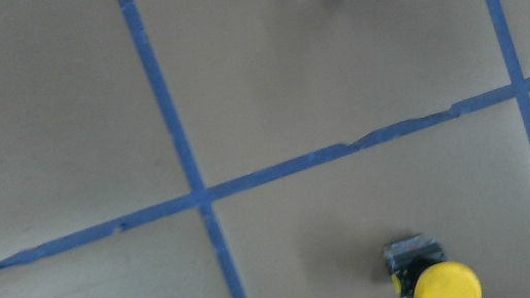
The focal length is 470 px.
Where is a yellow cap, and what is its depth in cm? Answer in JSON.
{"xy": [447, 288], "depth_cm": 26.4}
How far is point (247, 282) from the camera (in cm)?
33.0
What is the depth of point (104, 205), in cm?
31.7
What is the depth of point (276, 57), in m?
0.318
